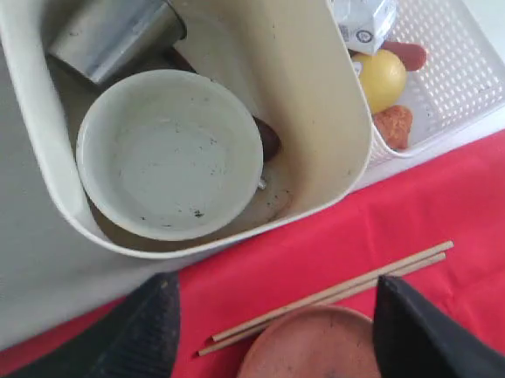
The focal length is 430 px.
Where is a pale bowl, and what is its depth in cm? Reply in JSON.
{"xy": [170, 153], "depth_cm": 35.5}
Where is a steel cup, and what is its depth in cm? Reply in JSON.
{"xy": [114, 36], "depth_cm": 30.9}
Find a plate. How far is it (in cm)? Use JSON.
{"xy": [314, 371], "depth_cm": 35.1}
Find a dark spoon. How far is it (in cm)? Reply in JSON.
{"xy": [268, 140], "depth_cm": 37.0}
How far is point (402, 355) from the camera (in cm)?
9.8
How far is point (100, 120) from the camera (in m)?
0.305
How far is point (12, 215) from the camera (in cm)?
32.3
